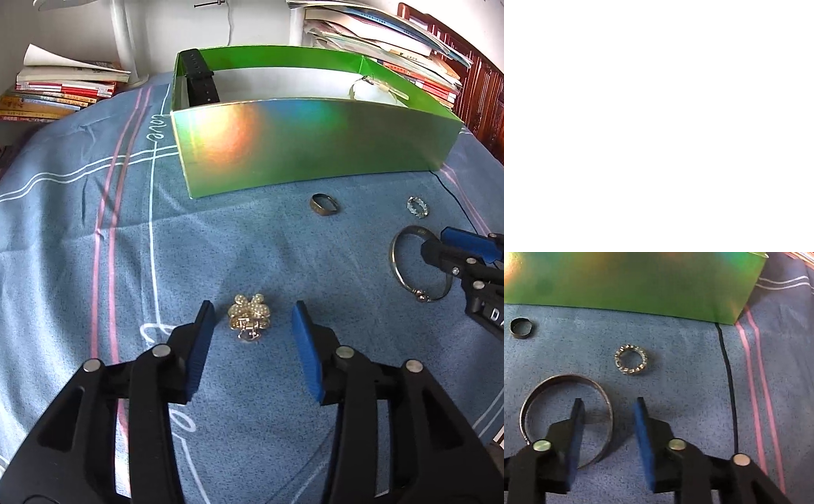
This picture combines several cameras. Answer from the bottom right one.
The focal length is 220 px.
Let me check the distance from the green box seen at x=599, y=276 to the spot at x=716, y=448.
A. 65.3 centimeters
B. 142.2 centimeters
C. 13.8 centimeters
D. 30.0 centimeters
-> C
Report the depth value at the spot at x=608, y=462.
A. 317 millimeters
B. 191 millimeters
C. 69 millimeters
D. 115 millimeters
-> D
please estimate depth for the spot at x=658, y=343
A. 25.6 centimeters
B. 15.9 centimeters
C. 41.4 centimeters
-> B
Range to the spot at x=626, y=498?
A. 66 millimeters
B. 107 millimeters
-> B
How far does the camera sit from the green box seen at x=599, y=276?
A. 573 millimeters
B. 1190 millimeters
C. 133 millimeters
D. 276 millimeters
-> C
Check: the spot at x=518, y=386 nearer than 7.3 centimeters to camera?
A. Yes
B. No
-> B
